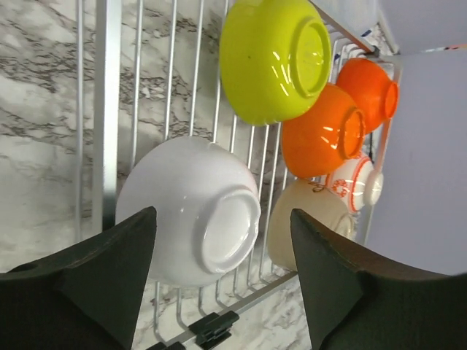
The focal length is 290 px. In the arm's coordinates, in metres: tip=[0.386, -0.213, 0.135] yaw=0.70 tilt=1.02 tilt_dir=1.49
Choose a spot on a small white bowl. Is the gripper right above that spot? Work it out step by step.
Small white bowl: pixel (201, 189)
Where the gripper would land: (191, 204)
Gap right in the image: about 0.009 m
Gap up in the image: about 0.007 m
Image right, in the arm's axes = (cos(yaw), sin(yaw)) = (cos(0.70), sin(0.70)) = (0.765, 0.644)
Image up, in the arm's axes = (-sin(yaw), cos(yaw)) = (-0.644, 0.765)
Move = gap right * image right + gap up * image up = 0.009 * (0.765, 0.644) + 0.007 * (-0.644, 0.765) = (0.002, 0.011) m
Target = tip + move = (0.386, -0.213) + (0.002, 0.011) = (0.388, -0.202) m
Length of the move = sqrt(0.002^2 + 0.011^2) = 0.011 m
Lined up (within 0.02 m)? 0.011 < 0.02, so yes
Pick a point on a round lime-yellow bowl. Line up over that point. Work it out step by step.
Round lime-yellow bowl: pixel (274, 50)
Where the gripper would land: (191, 204)
Gap right in the image: about 0.082 m
Gap up in the image: about 0.096 m
Image right, in the arm's axes = (cos(yaw), sin(yaw)) = (cos(0.70), sin(0.70)) = (0.765, 0.644)
Image up, in the arm's axes = (-sin(yaw), cos(yaw)) = (-0.644, 0.765)
Move = gap right * image right + gap up * image up = 0.082 * (0.765, 0.644) + 0.096 * (-0.644, 0.765) = (0.001, 0.126) m
Target = tip + move = (0.386, -0.213) + (0.001, 0.126) = (0.387, -0.087) m
Length of the move = sqrt(0.001^2 + 0.126^2) = 0.126 m
Already lined up (within 0.02 m)? 0.126 >= 0.02, so no
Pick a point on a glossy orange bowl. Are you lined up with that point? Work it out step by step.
Glossy orange bowl: pixel (325, 136)
Where the gripper would land: (191, 204)
Gap right in the image: about 0.178 m
Gap up in the image: about 0.028 m
Image right, in the arm's axes = (cos(yaw), sin(yaw)) = (cos(0.70), sin(0.70)) = (0.765, 0.644)
Image up, in the arm's axes = (-sin(yaw), cos(yaw)) = (-0.644, 0.765)
Move = gap right * image right + gap up * image up = 0.178 * (0.765, 0.644) + 0.028 * (-0.644, 0.765) = (0.118, 0.136) m
Target = tip + move = (0.386, -0.213) + (0.118, 0.136) = (0.504, -0.077) m
Length of the move = sqrt(0.118^2 + 0.136^2) = 0.180 m
Lined up (within 0.02 m)? 0.180 >= 0.02, so no
